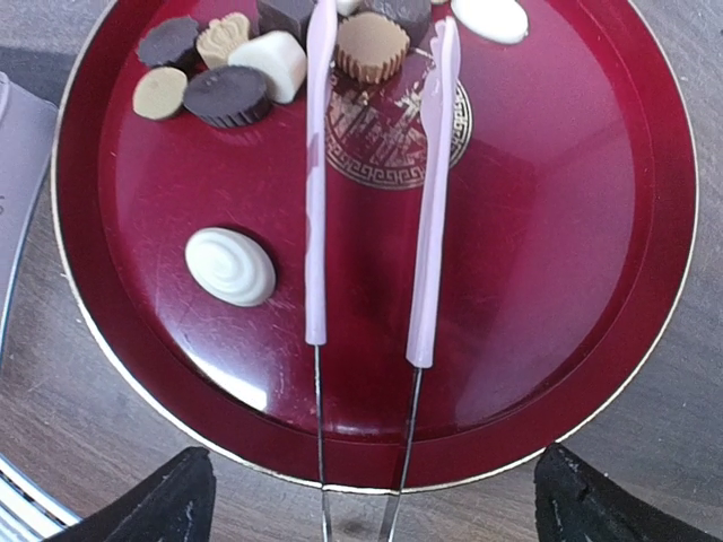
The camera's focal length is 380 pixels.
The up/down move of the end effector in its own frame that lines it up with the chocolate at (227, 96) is 9.5 cm up.
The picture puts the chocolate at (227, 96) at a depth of 13.4 cm.
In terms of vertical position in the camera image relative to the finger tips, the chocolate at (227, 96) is further up.
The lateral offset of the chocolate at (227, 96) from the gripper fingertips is 5.7 cm to the left.
